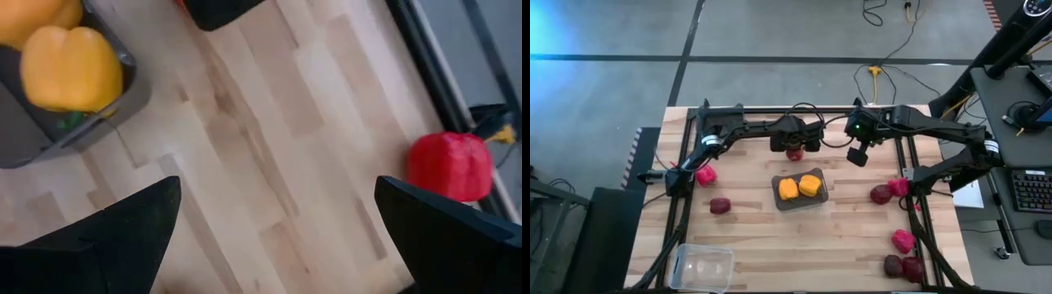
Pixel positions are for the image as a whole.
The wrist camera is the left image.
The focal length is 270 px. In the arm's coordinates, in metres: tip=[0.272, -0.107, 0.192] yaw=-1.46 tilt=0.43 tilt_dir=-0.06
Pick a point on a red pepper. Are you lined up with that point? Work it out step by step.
Red pepper: at (450, 166)
Spot straight below the gripper: (255, 173)
Offset right in the picture: about 0.199 m
Offset up in the picture: about 0.010 m
Picture right, in the arm's axes = (cos(yaw), sin(yaw)) = (cos(-1.46), sin(-1.46)) = (0.111, -0.994)
Picture up, in the arm's axes = (-sin(yaw), cos(yaw)) = (0.994, 0.111)
Move = offset right * picture right + offset up * picture up = 0.199 * (0.111, -0.994) + 0.010 * (0.994, 0.111) = (0.032, -0.197) m
Target = tip + move = (0.272, -0.107) + (0.032, -0.197) = (0.304, -0.304) m
Length of the move = sqrt(0.032^2 + (-0.197)^2) = 0.200 m
Lined up (within 0.02 m)? 0.200 >= 0.02, so no
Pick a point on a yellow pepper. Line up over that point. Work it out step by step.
Yellow pepper: at (72, 68)
Spot straight below the gripper: (255, 173)
Offset right in the picture: about -0.158 m
Offset up in the picture: about 0.088 m
Picture right, in the arm's axes = (cos(yaw), sin(yaw)) = (cos(-1.46), sin(-1.46)) = (0.111, -0.994)
Picture up, in the arm's axes = (-sin(yaw), cos(yaw)) = (0.994, 0.111)
Move = offset right * picture right + offset up * picture up = -0.158 * (0.111, -0.994) + 0.088 * (0.994, 0.111) = (0.070, 0.167) m
Target = tip + move = (0.272, -0.107) + (0.070, 0.167) = (0.342, 0.060) m
Length of the move = sqrt(0.070^2 + 0.167^2) = 0.181 m
Lined up before moving (within 0.02 m)? 0.181 >= 0.02, so no
